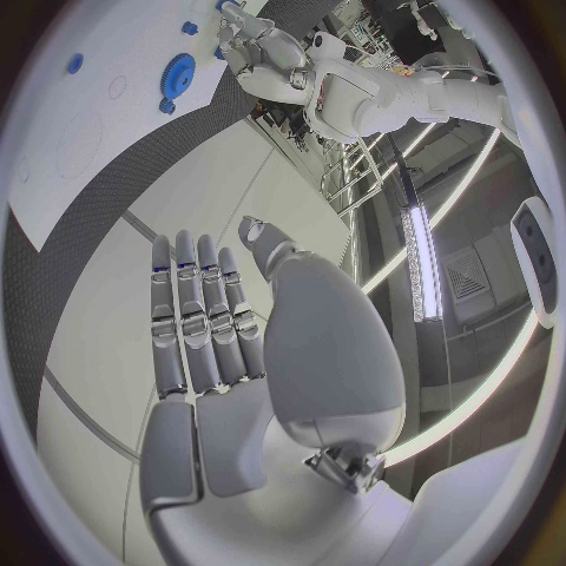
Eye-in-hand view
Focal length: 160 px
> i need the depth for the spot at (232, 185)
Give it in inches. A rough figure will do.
About 46 in from the camera.
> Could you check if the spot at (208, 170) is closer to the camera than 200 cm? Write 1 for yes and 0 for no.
1
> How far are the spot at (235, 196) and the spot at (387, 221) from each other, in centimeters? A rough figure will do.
Estimated: 237 cm.
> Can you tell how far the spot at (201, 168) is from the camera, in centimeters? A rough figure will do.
The camera is 106 cm from the spot at (201, 168).
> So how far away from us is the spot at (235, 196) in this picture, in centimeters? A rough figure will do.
I'd say 118 cm.
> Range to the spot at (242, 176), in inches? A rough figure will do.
About 47 in from the camera.
